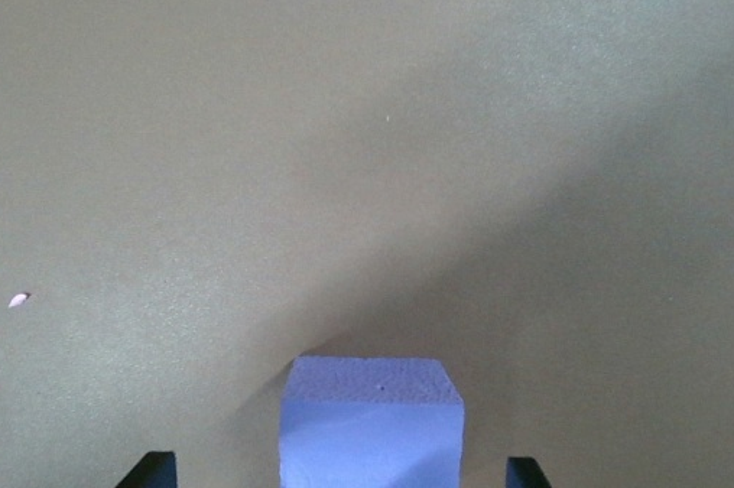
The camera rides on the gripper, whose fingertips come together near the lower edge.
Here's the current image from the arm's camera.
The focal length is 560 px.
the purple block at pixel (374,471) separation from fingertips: 0.8 inches
